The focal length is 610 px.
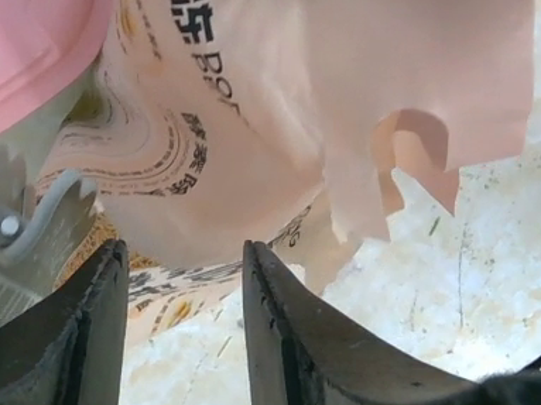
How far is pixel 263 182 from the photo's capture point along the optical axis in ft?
0.642

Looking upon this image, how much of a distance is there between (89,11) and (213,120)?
14.5cm

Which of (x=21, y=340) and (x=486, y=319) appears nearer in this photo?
(x=21, y=340)

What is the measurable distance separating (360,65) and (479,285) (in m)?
0.365

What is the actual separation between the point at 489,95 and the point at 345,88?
36mm

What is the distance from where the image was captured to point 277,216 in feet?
0.650

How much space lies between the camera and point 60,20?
284mm

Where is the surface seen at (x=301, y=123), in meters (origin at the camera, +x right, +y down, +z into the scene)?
(0.008, -0.023, 0.178)

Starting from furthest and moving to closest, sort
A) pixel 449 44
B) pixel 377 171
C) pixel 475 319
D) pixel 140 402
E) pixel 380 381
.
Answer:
pixel 475 319, pixel 140 402, pixel 377 171, pixel 449 44, pixel 380 381

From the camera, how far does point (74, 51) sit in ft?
0.981

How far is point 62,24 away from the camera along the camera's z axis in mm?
286

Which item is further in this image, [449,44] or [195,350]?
[195,350]

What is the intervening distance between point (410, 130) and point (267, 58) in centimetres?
4.4

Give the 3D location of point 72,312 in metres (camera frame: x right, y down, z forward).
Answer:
(-0.032, 0.018, 0.096)

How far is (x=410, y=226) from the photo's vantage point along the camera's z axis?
1.526ft

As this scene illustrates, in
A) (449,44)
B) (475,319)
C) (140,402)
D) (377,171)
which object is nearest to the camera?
(449,44)

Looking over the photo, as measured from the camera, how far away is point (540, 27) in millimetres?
465

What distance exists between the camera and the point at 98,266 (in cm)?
12.1

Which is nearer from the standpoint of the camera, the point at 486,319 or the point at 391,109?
the point at 391,109

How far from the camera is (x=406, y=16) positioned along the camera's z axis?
0.153m

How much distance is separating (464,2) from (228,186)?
0.296ft

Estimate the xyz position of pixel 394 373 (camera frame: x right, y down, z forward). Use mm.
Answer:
(15, 21, 78)

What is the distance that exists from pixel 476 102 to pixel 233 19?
6.7 cm
